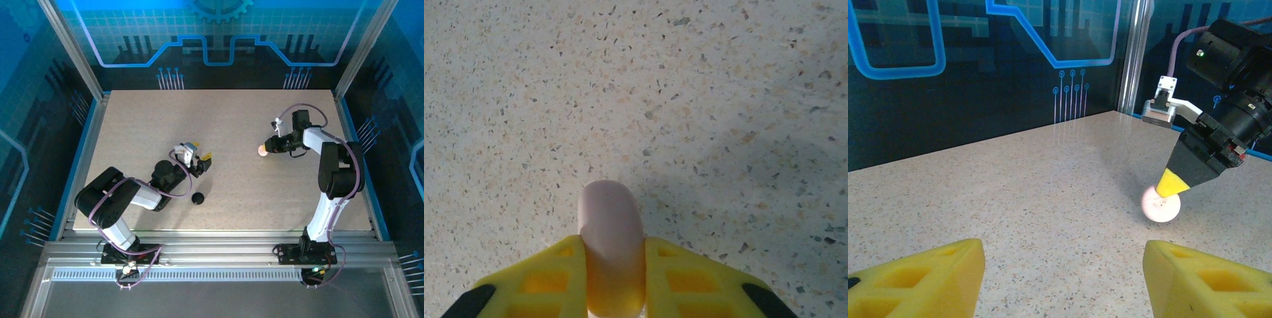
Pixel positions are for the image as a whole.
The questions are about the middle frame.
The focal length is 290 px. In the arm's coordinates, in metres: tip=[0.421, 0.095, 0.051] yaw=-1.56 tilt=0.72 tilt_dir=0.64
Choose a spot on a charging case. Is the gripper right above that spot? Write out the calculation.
Charging case: at (610, 209)
Going straight down, the gripper lands at: (617, 253)
Error right in the picture: about 0.001 m
Error up in the picture: about 0.015 m
Picture right, in the arm's axes = (cos(yaw), sin(yaw)) = (cos(-1.56), sin(-1.56)) = (0.011, -1.000)
Picture up, in the arm's axes = (-sin(yaw), cos(yaw)) = (1.000, 0.011)
Move = error right * picture right + error up * picture up = 0.001 * (0.011, -1.000) + 0.015 * (1.000, 0.011) = (0.015, -0.001) m
New position = tip + move = (0.421, 0.095) + (0.015, -0.001) = (0.436, 0.094) m
Length of the move = sqrt(0.015^2 + (-0.001)^2) = 0.015 m
Lined up (within 0.02 m)? 0.015 < 0.02, so yes
